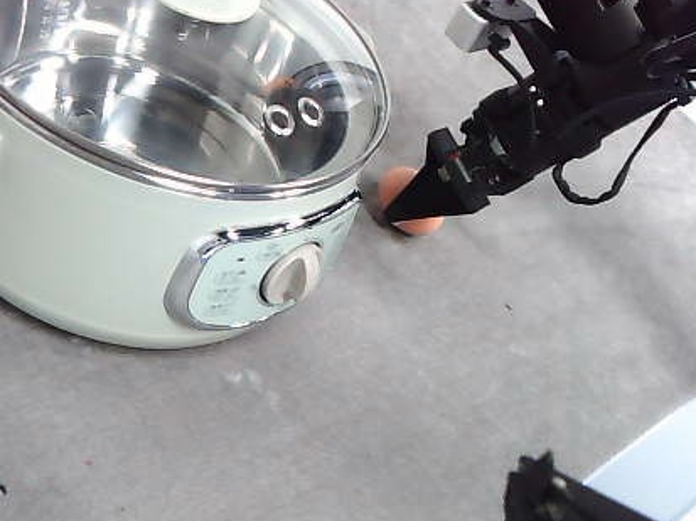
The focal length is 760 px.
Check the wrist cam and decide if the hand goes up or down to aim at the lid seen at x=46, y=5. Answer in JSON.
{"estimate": "up"}
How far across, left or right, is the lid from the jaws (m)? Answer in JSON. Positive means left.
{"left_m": 0.118}
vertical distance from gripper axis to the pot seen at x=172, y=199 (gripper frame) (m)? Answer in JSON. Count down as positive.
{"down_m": -0.009}
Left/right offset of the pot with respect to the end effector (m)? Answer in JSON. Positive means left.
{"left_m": 0.036}
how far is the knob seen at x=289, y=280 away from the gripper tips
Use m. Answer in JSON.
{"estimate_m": 0.270}
